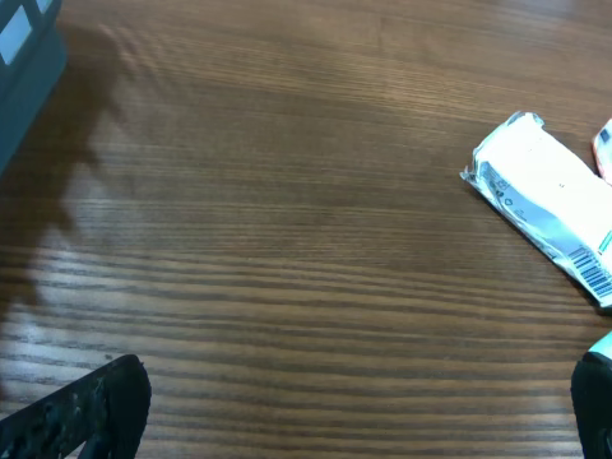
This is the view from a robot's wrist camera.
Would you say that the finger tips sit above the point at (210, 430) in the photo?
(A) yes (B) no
A
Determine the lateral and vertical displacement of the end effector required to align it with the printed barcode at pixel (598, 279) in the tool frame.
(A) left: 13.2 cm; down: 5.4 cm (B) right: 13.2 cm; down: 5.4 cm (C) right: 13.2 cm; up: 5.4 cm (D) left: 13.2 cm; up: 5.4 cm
B
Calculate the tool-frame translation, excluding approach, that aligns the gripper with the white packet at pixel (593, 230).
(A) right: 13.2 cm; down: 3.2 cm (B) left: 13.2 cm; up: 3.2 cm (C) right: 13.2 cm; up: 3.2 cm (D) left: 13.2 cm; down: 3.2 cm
A
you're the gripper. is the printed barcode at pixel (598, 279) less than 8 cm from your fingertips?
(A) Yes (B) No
B
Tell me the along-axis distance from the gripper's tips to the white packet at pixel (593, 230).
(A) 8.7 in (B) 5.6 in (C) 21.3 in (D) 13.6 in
B
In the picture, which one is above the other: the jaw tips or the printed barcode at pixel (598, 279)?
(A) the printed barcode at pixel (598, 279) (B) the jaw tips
A
